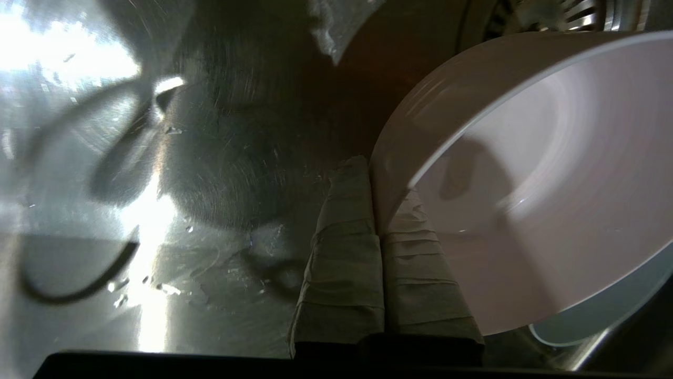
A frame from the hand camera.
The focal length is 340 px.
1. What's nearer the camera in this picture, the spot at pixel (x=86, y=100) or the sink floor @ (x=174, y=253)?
the spot at pixel (x=86, y=100)
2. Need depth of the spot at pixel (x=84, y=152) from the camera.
roughly 13.0 cm
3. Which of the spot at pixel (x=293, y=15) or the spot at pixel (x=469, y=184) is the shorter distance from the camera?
the spot at pixel (x=293, y=15)
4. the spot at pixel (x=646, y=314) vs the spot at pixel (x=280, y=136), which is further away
the spot at pixel (x=646, y=314)
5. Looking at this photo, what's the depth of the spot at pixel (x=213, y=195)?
roughly 15.4 cm
